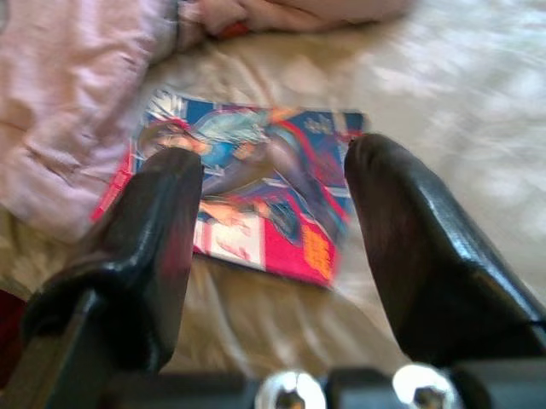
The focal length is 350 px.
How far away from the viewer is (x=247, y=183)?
0.947 feet

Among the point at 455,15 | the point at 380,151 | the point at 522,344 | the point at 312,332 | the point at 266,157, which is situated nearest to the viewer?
the point at 522,344

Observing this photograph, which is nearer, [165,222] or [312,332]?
[165,222]

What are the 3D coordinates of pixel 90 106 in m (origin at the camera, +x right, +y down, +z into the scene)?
(-0.153, -0.082, 0.290)

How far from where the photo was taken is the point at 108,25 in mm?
318

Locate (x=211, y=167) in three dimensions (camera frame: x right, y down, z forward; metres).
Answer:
(-0.051, -0.030, 0.303)

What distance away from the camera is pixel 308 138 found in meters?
0.299

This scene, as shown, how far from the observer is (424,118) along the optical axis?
31.3cm

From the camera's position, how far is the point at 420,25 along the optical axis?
0.375m

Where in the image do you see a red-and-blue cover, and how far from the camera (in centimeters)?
(247, 200), 28.0 centimeters

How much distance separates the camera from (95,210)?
28.9cm

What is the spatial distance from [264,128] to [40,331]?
27.5 cm

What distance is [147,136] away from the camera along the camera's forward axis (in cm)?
32.3

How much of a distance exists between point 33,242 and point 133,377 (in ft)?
1.050

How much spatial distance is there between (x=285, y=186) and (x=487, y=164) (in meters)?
0.174

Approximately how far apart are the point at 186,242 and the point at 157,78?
1.125ft

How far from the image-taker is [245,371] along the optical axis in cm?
25.8

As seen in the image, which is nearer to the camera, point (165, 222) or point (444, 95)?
point (165, 222)
